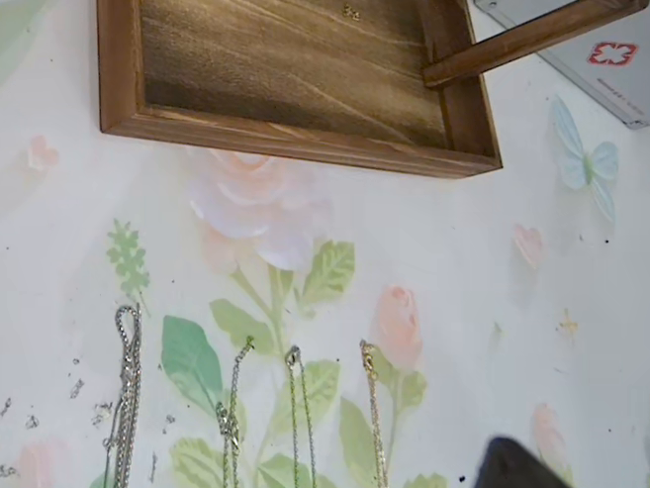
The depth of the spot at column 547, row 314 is 23.2 in.
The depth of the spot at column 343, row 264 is 17.4 in.
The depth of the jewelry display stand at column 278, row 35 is 17.0 in.
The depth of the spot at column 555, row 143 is 25.9 in.
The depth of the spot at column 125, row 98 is 12.4 in.
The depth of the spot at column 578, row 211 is 25.9 in.
